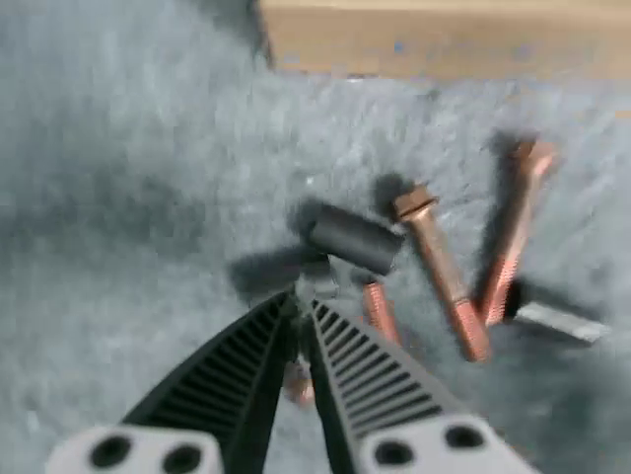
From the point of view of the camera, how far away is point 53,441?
6.79 inches

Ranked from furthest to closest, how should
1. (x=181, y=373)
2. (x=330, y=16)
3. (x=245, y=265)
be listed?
(x=245, y=265), (x=330, y=16), (x=181, y=373)

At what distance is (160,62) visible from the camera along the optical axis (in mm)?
182

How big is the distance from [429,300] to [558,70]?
10.3 cm

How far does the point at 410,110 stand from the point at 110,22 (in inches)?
5.05

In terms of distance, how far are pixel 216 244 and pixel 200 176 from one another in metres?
0.028

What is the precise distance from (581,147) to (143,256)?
184 mm

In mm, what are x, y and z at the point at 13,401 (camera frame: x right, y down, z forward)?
(-117, 63, 173)

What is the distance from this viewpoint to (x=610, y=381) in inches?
7.16

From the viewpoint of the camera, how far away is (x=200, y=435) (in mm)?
75

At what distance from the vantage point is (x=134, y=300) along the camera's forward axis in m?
0.176

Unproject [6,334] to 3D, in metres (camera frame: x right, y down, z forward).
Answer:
(-0.120, 0.037, 0.174)

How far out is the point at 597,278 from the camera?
18.3 centimetres

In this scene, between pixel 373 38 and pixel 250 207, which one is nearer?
pixel 373 38

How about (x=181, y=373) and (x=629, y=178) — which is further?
(x=629, y=178)

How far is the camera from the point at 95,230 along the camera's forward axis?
0.177 metres

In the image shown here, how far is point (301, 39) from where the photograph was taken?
15.0cm

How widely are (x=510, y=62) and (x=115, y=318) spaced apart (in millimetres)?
179

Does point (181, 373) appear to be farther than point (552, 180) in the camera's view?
No

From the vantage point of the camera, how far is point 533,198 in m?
0.174

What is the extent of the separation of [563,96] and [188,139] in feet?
0.510

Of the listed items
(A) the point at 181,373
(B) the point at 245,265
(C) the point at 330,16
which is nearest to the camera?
(A) the point at 181,373

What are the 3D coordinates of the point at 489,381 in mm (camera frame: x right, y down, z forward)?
(70, 58, 180)
